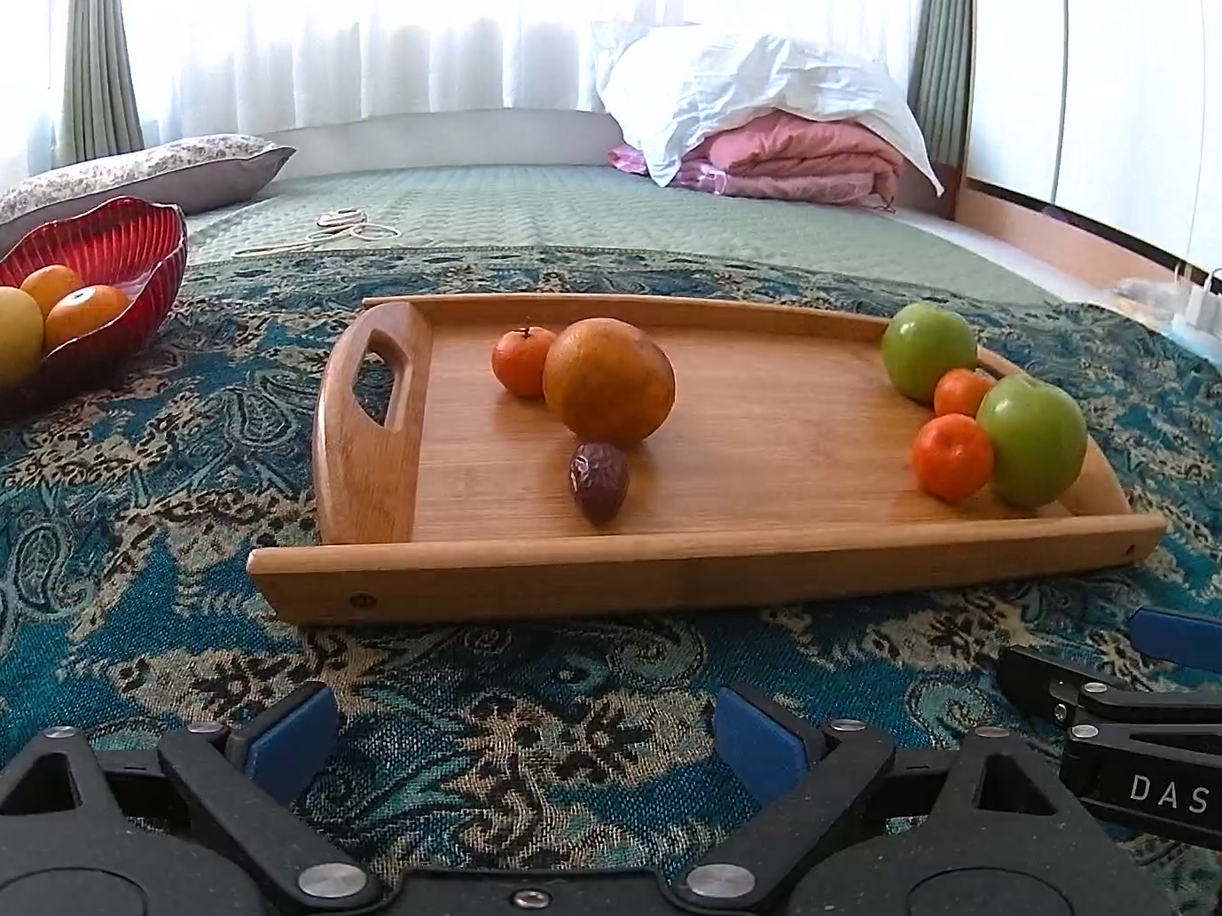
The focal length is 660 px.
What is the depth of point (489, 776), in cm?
14.8
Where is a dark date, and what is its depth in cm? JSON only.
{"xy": [598, 481], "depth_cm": 21.2}
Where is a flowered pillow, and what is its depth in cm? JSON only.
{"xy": [127, 178], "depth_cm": 95.4}
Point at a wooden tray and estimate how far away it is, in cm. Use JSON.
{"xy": [712, 551], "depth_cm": 18.1}
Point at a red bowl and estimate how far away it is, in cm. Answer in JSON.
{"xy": [119, 235], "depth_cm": 42.2}
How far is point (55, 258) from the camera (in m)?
0.409
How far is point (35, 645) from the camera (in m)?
0.170
